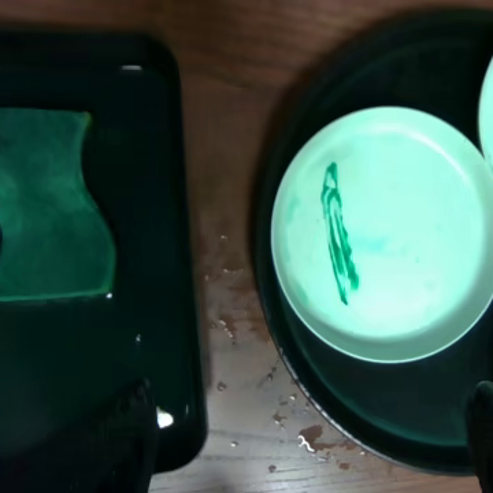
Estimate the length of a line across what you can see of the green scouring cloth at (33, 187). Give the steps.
Physical size ~ 11.4 cm
Edge pixels: (19, 108), (53, 298)
Size in the image = sqrt((53 - 19)**2 + (298 - 108)**2) = 193 px
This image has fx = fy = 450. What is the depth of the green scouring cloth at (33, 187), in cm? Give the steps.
Distance from the camera = focal length * physical size / size in the image = 450 * 11.4 / 193 = 26.6 cm
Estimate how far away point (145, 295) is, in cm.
30.3
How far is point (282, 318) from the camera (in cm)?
32.1
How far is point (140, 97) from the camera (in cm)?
30.1
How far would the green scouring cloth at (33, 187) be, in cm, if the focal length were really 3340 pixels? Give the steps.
Distance from the camera = focal length * physical size / size in the image = 3340 * 11.4 / 193 = 197.3 cm
